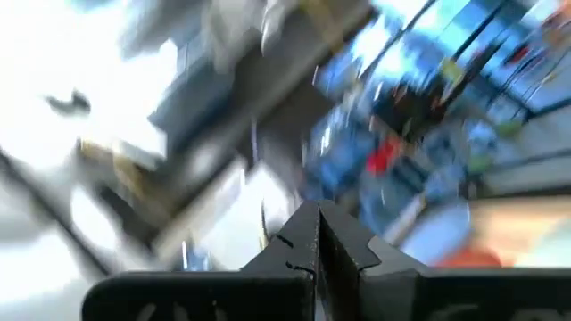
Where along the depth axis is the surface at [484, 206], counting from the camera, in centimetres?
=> Around 62.7 centimetres.
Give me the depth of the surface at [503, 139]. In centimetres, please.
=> 278.4 centimetres.
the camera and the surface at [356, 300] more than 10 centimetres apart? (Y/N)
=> N
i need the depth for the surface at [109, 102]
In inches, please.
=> Estimated at 120.0 inches.
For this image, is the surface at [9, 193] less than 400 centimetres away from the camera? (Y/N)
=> Y
